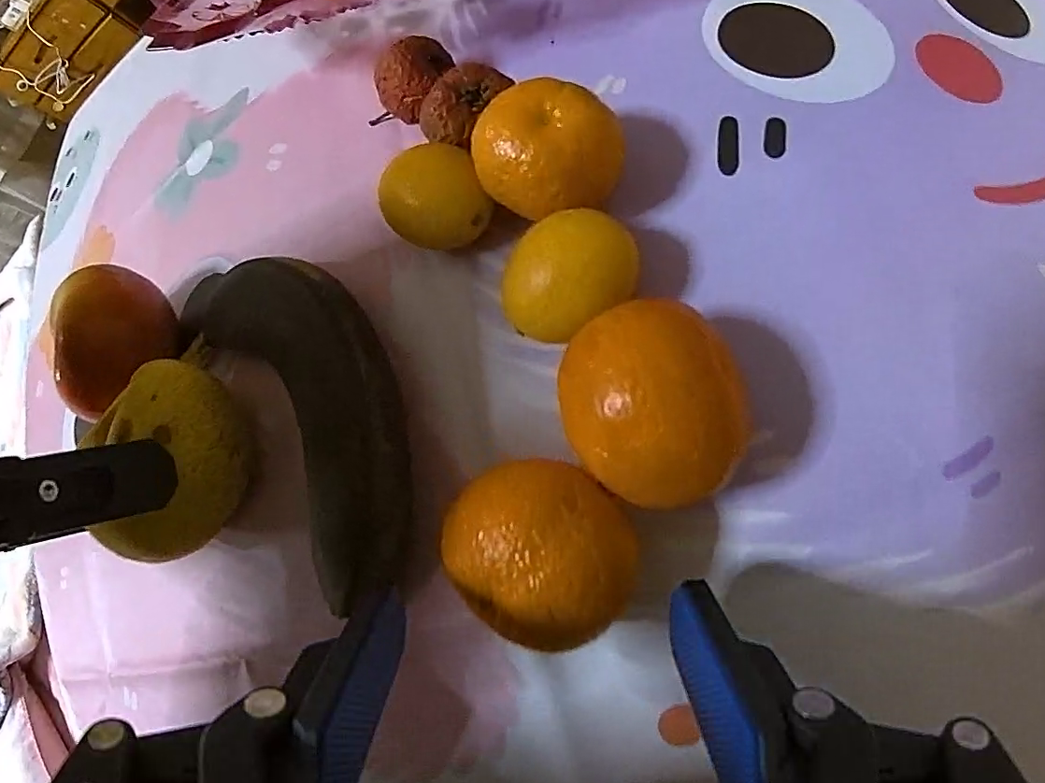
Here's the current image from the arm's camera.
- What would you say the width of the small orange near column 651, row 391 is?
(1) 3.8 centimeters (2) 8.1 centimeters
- 1
